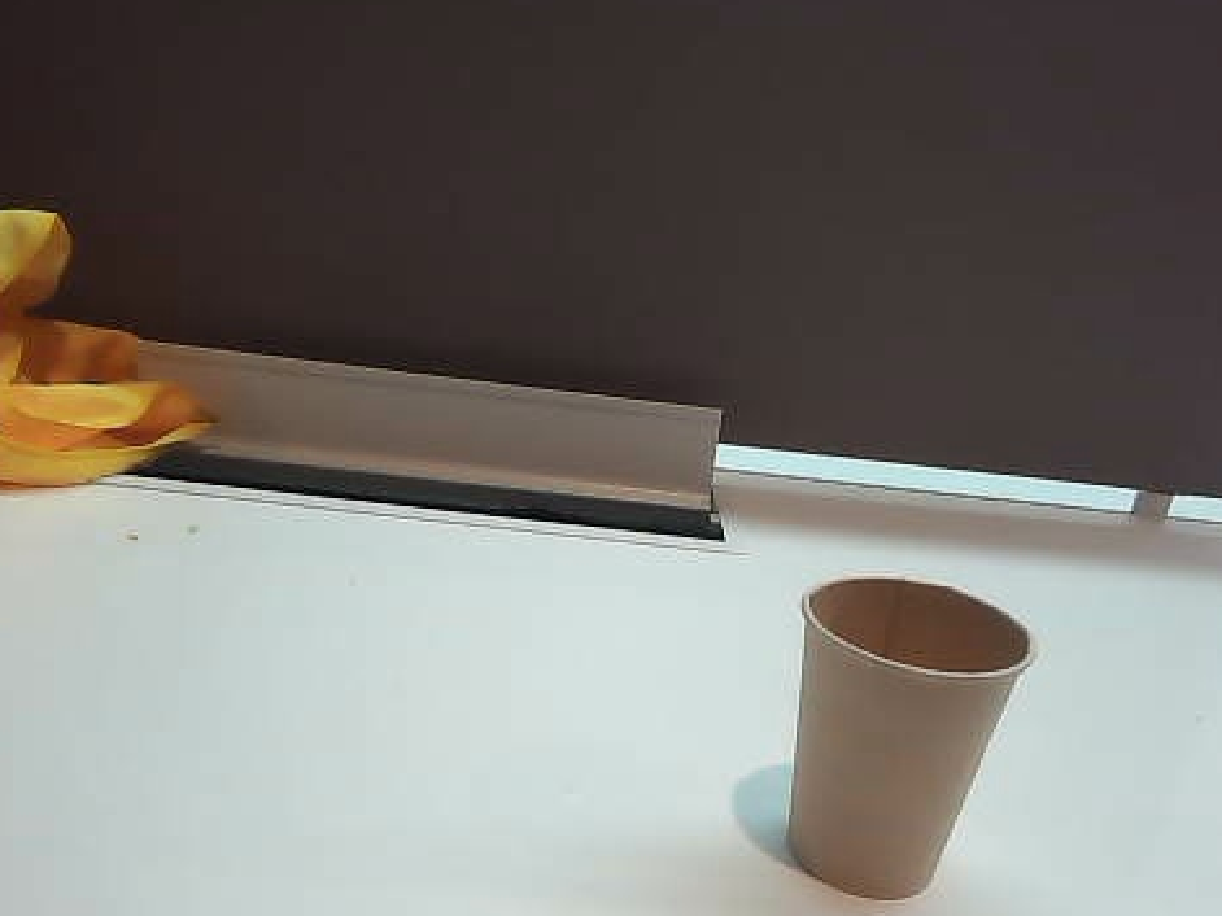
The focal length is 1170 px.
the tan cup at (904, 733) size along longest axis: 4.3 inches
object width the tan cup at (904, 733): 2.4 inches
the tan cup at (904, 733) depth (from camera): 14.3 inches
